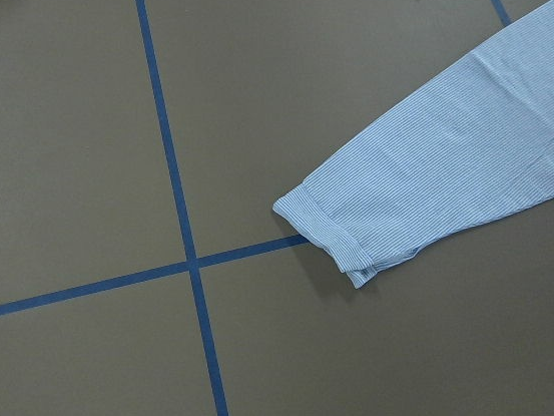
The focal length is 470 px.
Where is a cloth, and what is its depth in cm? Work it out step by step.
Pixel: (457, 158)
Endpoints: (408, 97), (495, 218)
Size in the image = √((495 − 408)² + (218 − 97)²) = 149 px
Physical size ≈ 15.2 cm
Distance from the camera = focal length × physical size ÷ size in the image = 470 × 15.2 ÷ 149 = 47.9 cm
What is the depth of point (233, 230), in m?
0.467
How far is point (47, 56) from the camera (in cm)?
53.7
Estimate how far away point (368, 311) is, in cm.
43.9
